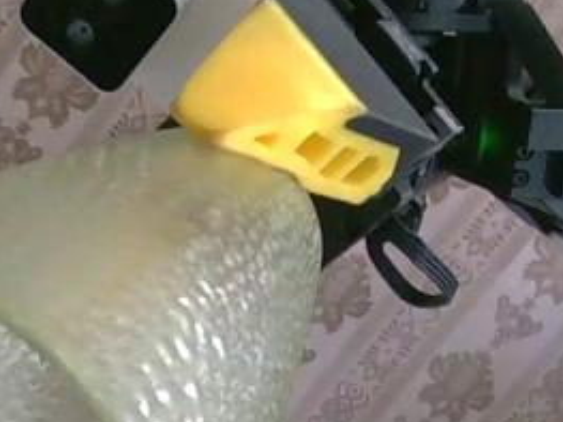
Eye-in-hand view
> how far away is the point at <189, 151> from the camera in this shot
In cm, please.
16.9 centimeters
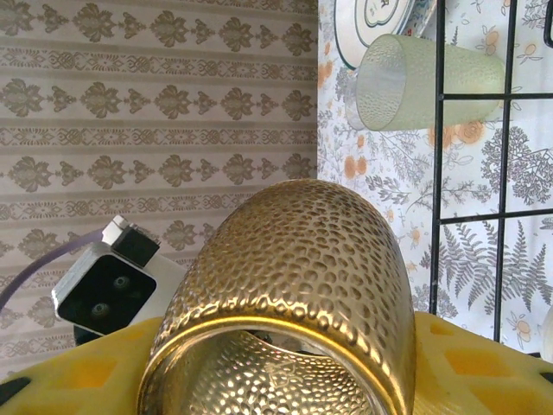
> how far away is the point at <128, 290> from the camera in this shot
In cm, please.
20.0 centimeters
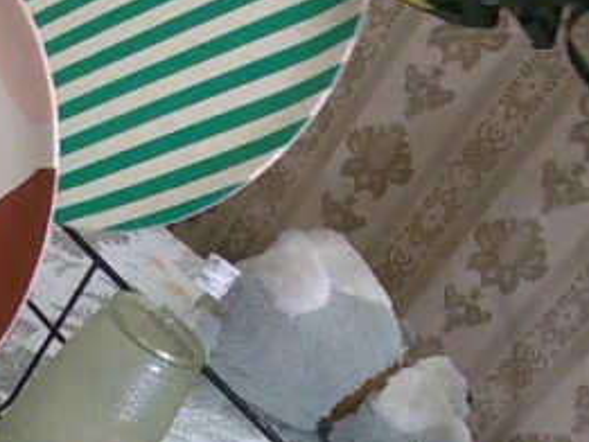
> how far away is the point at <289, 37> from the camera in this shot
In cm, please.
41.9 centimeters
